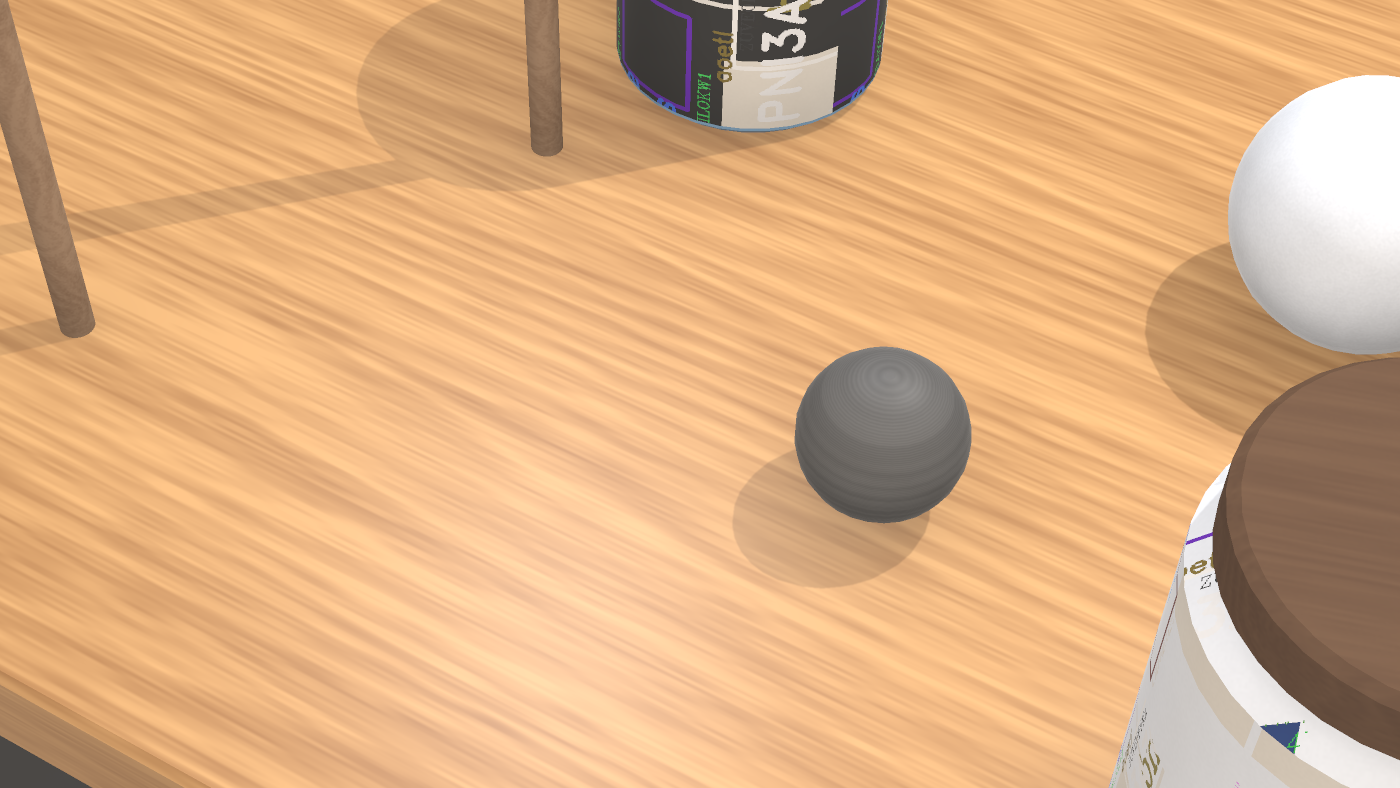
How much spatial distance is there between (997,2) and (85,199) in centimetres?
26.1

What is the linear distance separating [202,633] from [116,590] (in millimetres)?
24

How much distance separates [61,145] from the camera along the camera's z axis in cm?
57.6

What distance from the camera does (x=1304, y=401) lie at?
35.6 centimetres

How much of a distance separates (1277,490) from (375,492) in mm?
229

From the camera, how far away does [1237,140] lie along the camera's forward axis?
0.588 metres

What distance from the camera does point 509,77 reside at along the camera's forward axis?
59.9cm

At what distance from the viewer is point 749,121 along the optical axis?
1.894ft

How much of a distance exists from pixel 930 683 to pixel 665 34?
193 mm

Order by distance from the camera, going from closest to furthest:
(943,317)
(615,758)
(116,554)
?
(615,758) → (116,554) → (943,317)

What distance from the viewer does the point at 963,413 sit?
481 mm

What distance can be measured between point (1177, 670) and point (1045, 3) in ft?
1.017

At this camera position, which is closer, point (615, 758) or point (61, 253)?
point (615, 758)

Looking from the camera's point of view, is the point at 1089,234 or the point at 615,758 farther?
the point at 1089,234

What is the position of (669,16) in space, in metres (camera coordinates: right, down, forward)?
(-0.008, -0.098, 0.561)

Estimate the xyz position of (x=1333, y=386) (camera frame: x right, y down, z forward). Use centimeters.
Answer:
(10.5, -0.1, 35.8)

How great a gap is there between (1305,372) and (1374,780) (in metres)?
0.217

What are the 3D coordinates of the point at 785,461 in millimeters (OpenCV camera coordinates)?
(20, 16, 510)

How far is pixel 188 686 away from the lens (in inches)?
18.29

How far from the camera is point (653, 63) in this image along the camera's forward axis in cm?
57.7

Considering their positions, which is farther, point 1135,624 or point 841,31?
point 841,31

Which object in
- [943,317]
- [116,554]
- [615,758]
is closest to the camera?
[615,758]

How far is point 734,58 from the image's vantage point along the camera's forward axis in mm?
562
